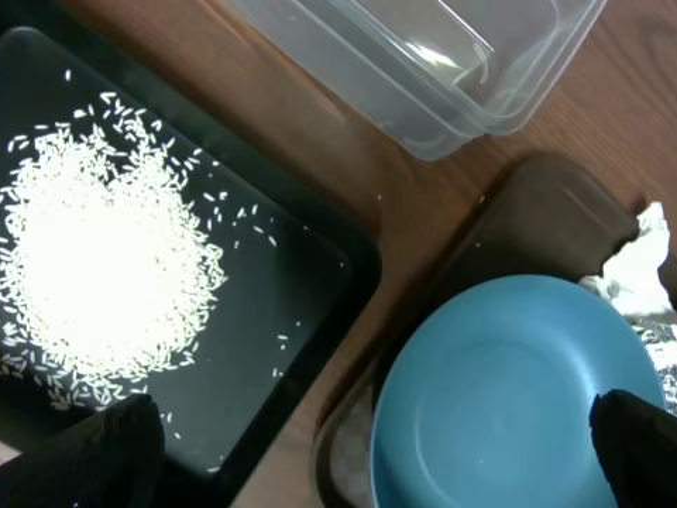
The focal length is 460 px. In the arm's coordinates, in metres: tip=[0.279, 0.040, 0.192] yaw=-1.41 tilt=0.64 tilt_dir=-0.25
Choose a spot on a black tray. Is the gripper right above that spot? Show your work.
Black tray: at (303, 281)
Where the gripper would land: (281, 347)
Error right in the picture ≈ 0.013 m
Error up in the picture ≈ 0.041 m
Picture right, in the arm's axes = (cos(yaw), sin(yaw)) = (cos(-1.41), sin(-1.41)) = (0.160, -0.987)
Picture up, in the arm's axes = (-sin(yaw), cos(yaw)) = (0.987, 0.160)
Move = error right × picture right + error up × picture up = 0.013 × (0.160, -0.987) + 0.041 × (0.987, 0.160) = (0.043, -0.006) m
Goal = tip + move = (0.279, 0.040) + (0.043, -0.006) = (0.322, 0.034) m
Distance to move = √(0.043² + (-0.006)²) = 0.043 m
Lined up (within 0.02 m)? 0.043 ≥ 0.02, so no
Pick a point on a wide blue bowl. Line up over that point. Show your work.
Wide blue bowl: at (526, 347)
Where the gripper would land: (281, 347)
Error right in the picture ≈ 0.170 m
Error up in the picture ≈ -0.001 m
Picture right, in the arm's axes = (cos(yaw), sin(yaw)) = (cos(-1.41), sin(-1.41)) = (0.160, -0.987)
Picture up, in the arm's axes = (-sin(yaw), cos(yaw)) = (0.987, 0.160)
Move = error right × picture right + error up × picture up = 0.170 × (0.160, -0.987) + (-0.001) × (0.987, 0.160) = (0.026, -0.168) m
Goal = tip + move = (0.279, 0.040) + (0.026, -0.168) = (0.305, -0.128) m
Distance to move = √(0.026² + (-0.168)²) = 0.170 m
Lined up to begin with (within 0.02 m)? 0.170 ≥ 0.02, so no
